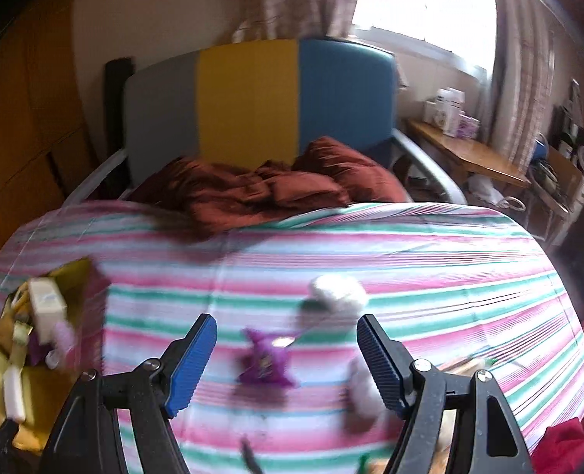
Between the white fluffy ball near (337, 293) and the point at (245, 195), the one that lies farther from the camera is the point at (245, 195).
From the viewpoint of this photo, the dark red cloth near (260, 187) is 37.9 cm away.
The straight-line distance between the white fluffy ball near (337, 293) and the purple packet near (264, 362) is 10.7 cm.
The distance between the camera and the chair near (249, 99) comes out to 74.5 cm.
